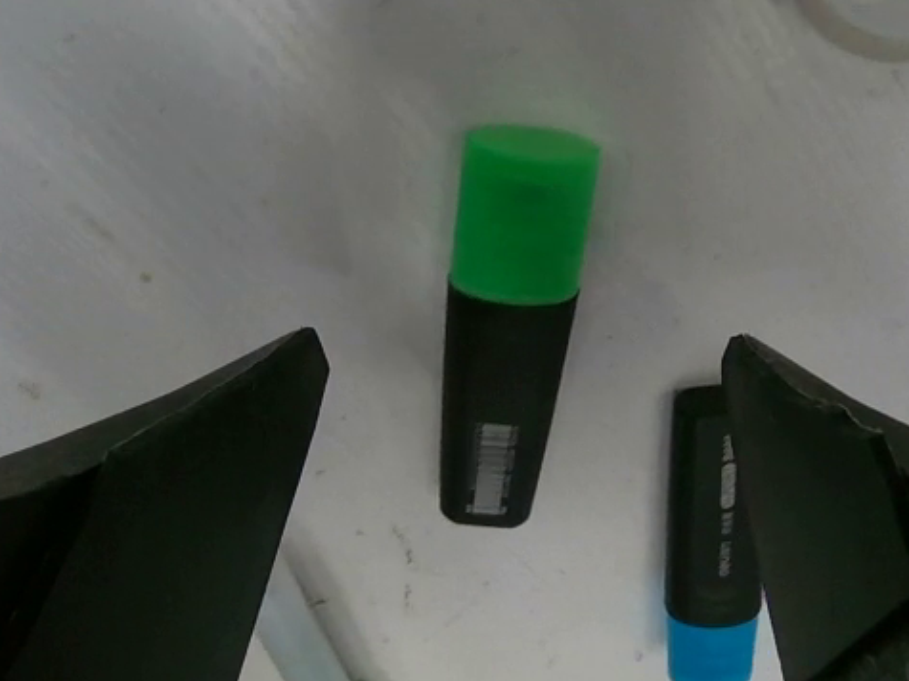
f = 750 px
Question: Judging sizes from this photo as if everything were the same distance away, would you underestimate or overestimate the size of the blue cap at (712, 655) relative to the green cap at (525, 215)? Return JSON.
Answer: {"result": "underestimate"}

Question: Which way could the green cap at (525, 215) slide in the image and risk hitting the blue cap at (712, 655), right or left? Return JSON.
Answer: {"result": "right"}

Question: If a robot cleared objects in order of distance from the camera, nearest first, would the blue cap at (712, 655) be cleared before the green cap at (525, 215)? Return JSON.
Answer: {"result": "no"}

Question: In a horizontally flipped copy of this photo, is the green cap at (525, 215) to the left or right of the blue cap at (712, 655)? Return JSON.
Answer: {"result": "right"}

